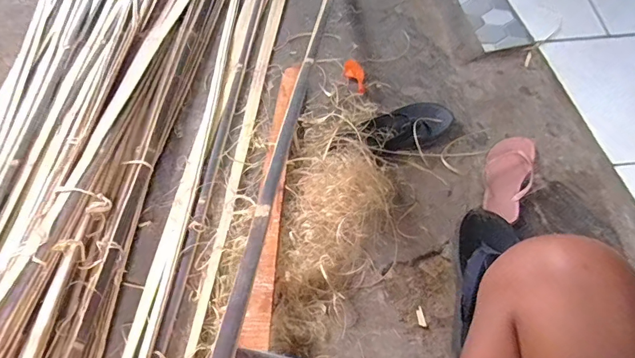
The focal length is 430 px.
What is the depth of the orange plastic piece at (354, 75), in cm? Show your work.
Edge pixels: (343, 64), (365, 90)
Physical span ≈ 8.8 cm
Span in the image = √((365 - 343)² + (90 - 64)²) = 34 px
Depth = focal length · physical span / span in the image = 430 · 8.8 / 34 = 111.3 cm
